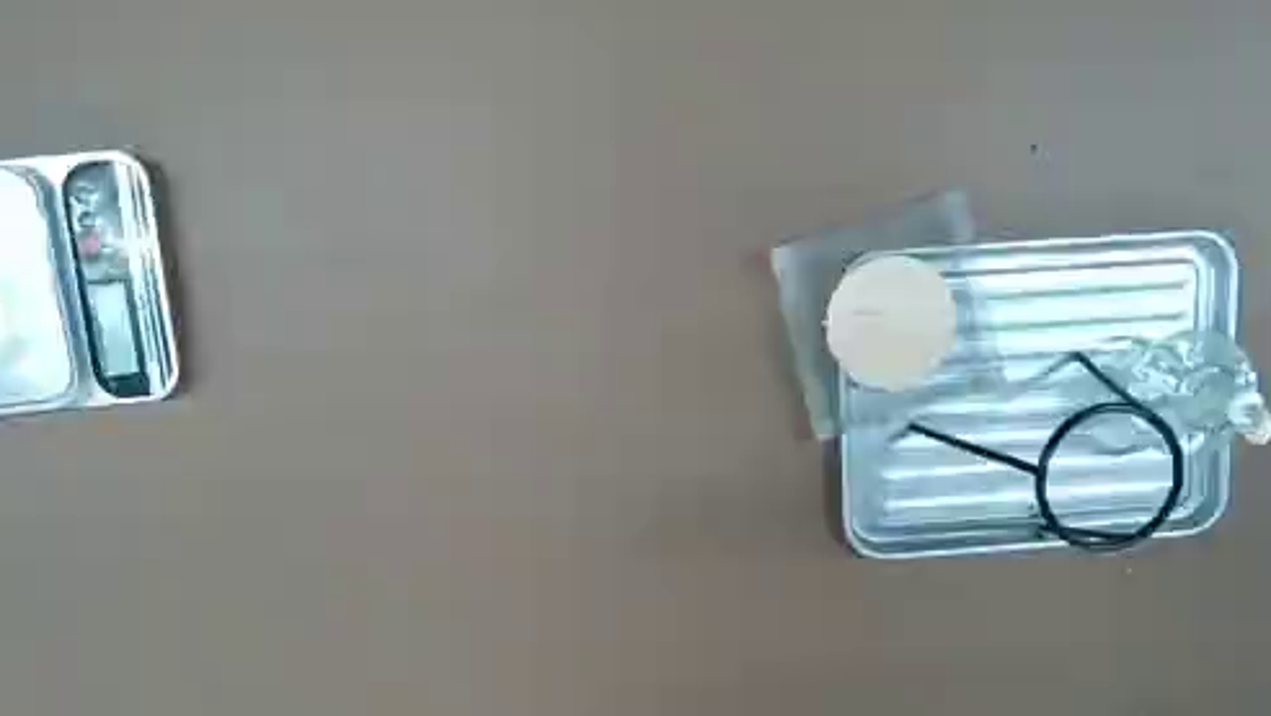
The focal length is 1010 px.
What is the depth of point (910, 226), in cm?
62.8
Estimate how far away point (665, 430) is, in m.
0.645
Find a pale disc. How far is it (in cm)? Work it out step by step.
Pixel: (892, 321)
Opposite edges: (889, 254), (889, 391)
Apparent size = 391 - 254 = 137 px
Physical size ≈ 8.5 cm
Depth = focal length * physical size / apparent size = 1010 * 8.5 / 137 = 62.7 cm
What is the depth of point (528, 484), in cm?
64.8
